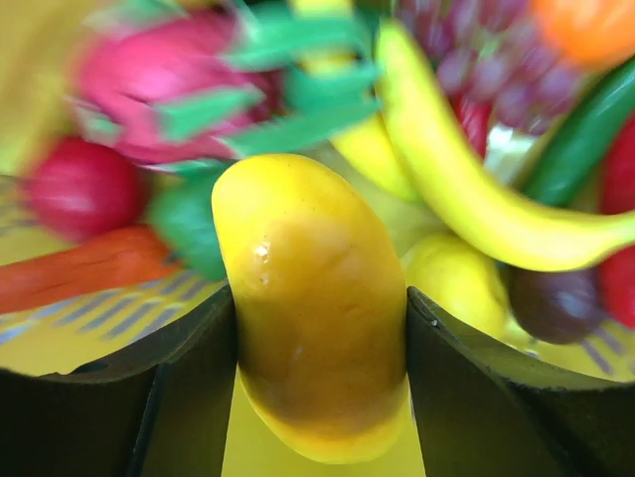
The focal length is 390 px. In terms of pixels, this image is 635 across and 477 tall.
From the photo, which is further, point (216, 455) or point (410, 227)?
point (410, 227)

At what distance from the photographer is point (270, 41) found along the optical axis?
0.179 metres

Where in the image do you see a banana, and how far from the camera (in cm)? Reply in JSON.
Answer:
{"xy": [467, 204], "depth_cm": 19.3}

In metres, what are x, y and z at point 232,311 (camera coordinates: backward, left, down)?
(-0.126, 0.027, 0.023)

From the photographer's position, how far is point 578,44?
18.1 centimetres

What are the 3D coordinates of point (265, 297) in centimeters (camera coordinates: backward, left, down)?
(-11.4, 1.5, 1.7)

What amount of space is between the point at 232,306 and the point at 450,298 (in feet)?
0.423

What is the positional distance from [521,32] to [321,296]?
6.23 inches

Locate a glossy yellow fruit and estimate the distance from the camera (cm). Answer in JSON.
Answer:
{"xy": [313, 258], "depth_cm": 11.1}

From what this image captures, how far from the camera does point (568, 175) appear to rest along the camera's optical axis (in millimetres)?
220

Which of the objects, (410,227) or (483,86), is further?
(410,227)

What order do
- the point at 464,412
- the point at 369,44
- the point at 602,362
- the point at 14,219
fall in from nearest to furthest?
the point at 464,412, the point at 369,44, the point at 602,362, the point at 14,219

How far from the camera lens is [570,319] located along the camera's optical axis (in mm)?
208

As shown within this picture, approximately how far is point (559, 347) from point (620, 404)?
0.225 meters

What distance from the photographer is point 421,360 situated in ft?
0.378

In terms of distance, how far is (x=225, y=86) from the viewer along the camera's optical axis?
7.26 inches

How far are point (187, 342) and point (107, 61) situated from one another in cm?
15.9

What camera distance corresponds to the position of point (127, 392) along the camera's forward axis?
0.201 feet

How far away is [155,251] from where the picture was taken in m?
0.246
